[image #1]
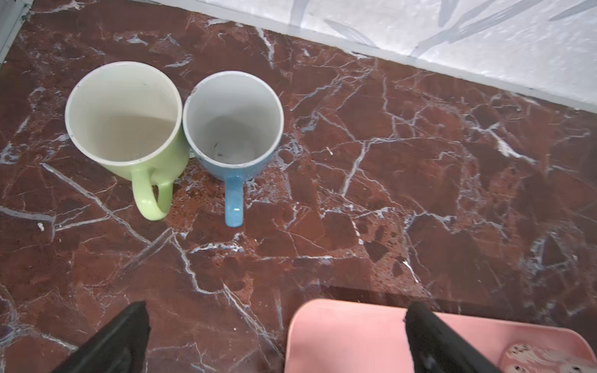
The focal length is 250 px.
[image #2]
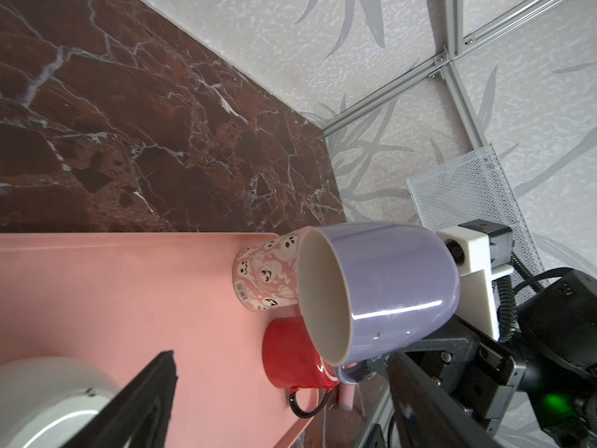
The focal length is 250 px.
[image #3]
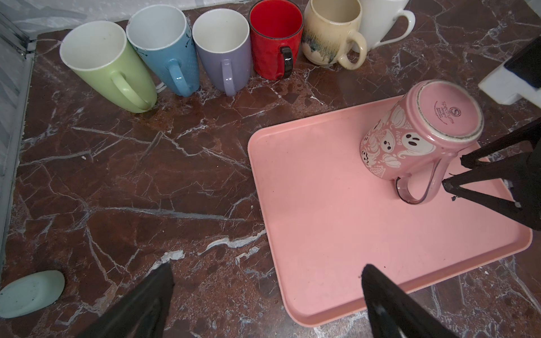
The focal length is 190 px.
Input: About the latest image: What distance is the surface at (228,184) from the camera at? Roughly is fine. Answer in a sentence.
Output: It's 12 inches away.
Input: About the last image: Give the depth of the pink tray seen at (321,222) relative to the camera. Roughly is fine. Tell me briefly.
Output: Depth: 11 inches.
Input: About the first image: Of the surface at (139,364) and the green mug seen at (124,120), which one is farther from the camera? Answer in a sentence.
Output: The green mug seen at (124,120) is the farther one.
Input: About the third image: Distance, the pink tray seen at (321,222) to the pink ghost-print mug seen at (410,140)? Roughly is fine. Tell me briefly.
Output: Roughly 6 inches.
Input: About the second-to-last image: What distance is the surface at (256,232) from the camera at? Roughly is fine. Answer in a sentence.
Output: The camera is 16 inches from the surface at (256,232).
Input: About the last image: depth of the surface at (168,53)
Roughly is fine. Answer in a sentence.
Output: That's 10 inches.
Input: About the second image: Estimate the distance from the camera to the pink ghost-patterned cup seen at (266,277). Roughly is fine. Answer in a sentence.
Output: It's 12 inches away.
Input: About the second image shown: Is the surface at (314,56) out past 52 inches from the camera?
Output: nope
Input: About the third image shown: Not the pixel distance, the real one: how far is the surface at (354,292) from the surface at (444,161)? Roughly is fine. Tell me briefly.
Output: Straight line: 7 inches.
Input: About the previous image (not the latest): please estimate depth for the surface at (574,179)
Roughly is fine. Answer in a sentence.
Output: The camera is 23 inches from the surface at (574,179).
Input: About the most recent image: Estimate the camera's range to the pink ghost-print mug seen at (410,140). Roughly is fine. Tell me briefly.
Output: Close to 9 inches.
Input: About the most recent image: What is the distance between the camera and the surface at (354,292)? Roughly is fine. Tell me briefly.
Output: Roughly 10 inches.
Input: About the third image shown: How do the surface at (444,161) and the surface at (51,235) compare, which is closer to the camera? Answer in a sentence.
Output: The surface at (444,161) is in front.
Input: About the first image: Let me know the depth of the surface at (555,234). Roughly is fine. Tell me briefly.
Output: Somewhere near 16 inches.
